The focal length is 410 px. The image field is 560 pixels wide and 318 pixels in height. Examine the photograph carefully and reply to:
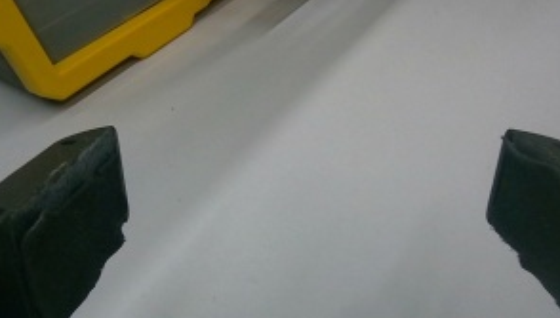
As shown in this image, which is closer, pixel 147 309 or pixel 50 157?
pixel 50 157

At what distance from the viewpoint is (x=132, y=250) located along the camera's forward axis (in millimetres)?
181

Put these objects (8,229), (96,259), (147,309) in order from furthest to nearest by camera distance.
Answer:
(147,309) → (96,259) → (8,229)

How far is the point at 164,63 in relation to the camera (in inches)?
11.59

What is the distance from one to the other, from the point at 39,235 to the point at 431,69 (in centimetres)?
22.5

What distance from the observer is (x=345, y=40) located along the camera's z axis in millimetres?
279

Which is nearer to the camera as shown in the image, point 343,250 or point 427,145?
point 343,250

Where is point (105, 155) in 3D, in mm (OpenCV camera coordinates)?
(-37, -1, 89)

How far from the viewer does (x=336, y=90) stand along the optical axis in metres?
0.24

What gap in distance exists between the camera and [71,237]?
0.08 metres

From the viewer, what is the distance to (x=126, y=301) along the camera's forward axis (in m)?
0.16

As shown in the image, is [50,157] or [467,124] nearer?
[50,157]

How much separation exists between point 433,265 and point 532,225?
0.08 meters

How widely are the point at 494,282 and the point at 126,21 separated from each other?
10.82 inches

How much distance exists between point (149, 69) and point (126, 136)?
7.1 cm

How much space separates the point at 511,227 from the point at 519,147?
0.02 meters

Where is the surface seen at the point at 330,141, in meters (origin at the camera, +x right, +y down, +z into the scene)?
(0.026, -0.009, 0.210)

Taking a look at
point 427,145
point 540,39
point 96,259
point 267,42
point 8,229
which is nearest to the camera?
point 8,229

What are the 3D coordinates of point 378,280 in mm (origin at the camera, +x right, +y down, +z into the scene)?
(36, 45, 153)

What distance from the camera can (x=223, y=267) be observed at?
16.7cm

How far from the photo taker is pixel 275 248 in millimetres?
170

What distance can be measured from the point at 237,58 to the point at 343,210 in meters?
0.15

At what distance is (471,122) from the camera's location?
0.671 ft
